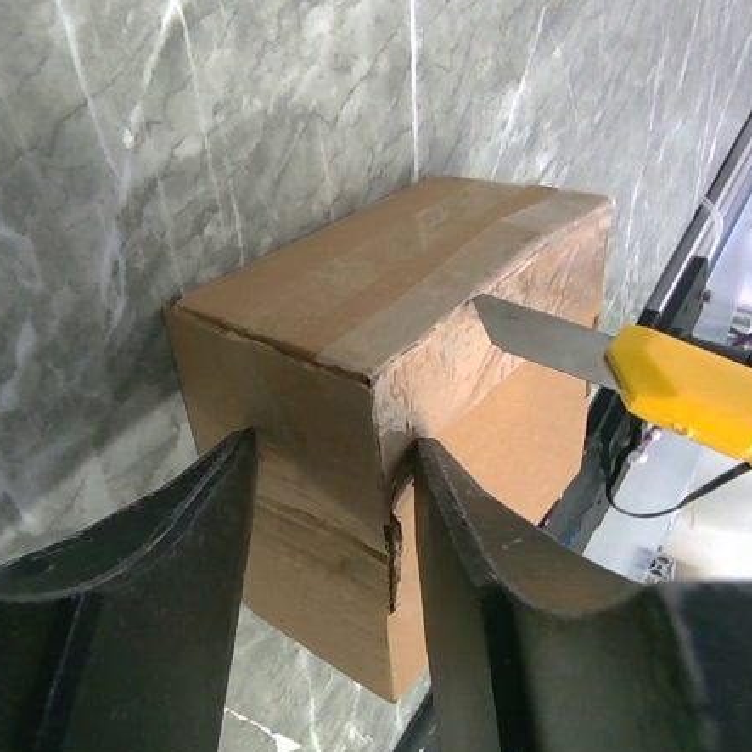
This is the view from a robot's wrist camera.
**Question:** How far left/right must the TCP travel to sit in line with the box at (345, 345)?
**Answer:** 3mm to the right or so.

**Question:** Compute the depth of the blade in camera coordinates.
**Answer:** I'd estimate 131mm.

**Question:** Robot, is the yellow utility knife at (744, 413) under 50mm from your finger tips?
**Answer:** No

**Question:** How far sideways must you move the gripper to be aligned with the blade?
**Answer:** About 48mm to the right, I think.

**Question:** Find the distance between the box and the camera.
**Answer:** About 127mm.

